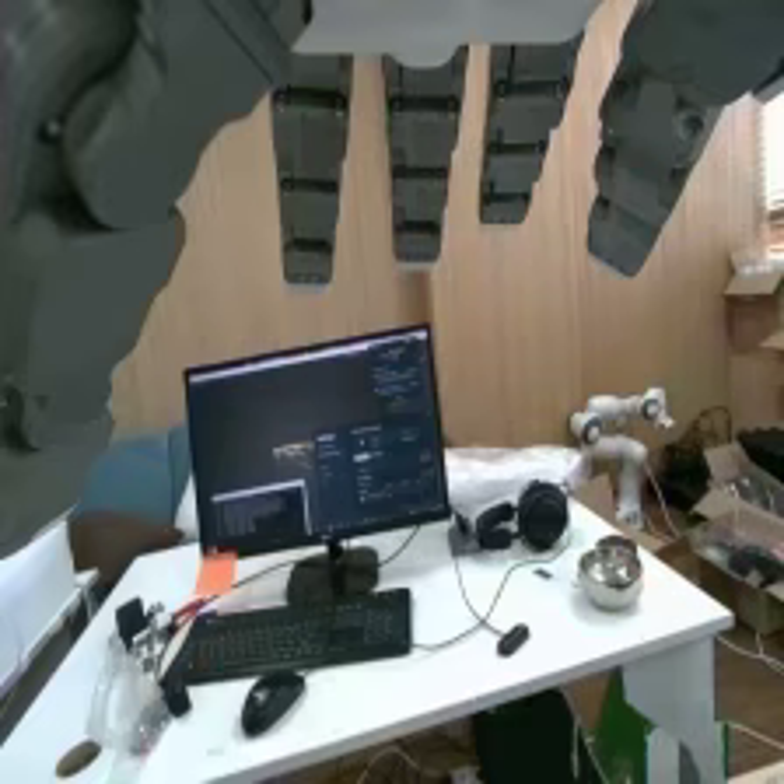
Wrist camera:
Within the frame, could more equal-width items be lined up side by side to the right of the shiny metal bowl @ 610,579 than to its left?
No
Would the horizontal pixel coordinate of the centre be smaller than that of the shiny metal bowl @ 610,579?
Yes
Measuring sideways from the black mouse, which edge of the frame, right or left, could a ruler reach only in the longest distance?
Right
After a vertical flip (top swapped with bottom), which half of the image would the black mouse be in, left or right?
Left
